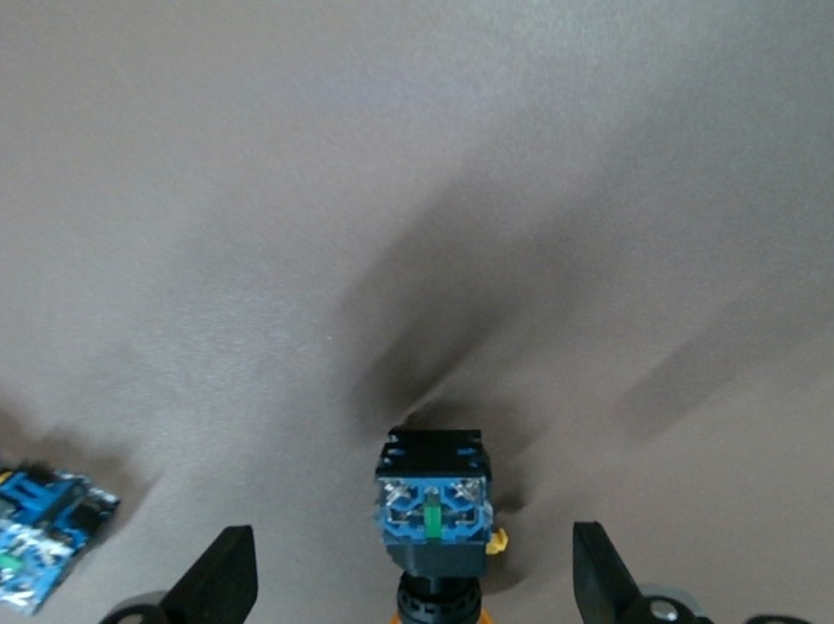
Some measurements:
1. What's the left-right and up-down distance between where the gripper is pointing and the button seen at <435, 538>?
6 mm right / 2 mm down
